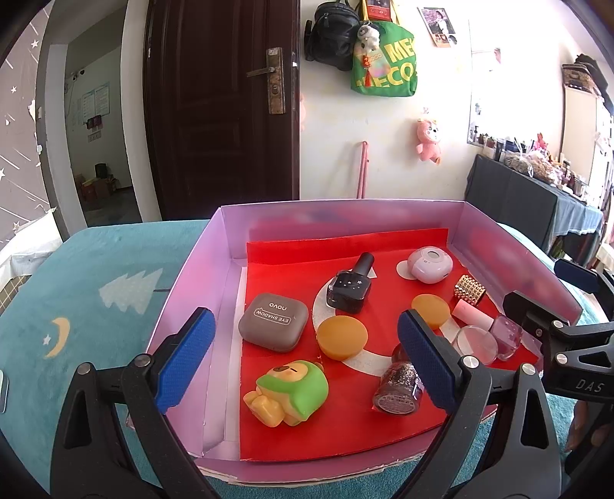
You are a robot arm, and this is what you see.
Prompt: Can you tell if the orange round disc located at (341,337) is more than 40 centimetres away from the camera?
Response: No.

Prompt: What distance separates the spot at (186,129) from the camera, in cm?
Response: 85.7 centimetres.

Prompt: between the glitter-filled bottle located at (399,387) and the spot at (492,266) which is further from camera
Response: The spot at (492,266).

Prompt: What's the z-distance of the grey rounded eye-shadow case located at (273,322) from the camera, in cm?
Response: 17.0 centimetres.

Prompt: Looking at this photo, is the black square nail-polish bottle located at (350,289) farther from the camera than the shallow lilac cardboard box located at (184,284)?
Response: Yes.

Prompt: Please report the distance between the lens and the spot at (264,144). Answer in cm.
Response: 82.3 centimetres.

